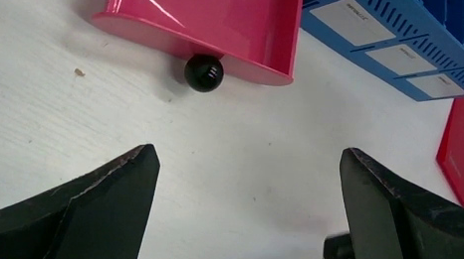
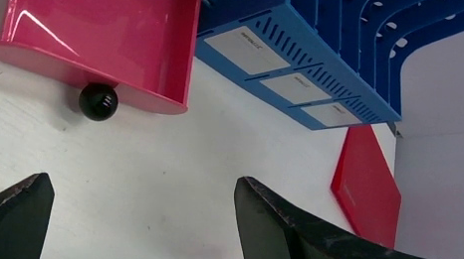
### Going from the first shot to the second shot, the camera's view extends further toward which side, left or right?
right

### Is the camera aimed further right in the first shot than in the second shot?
no

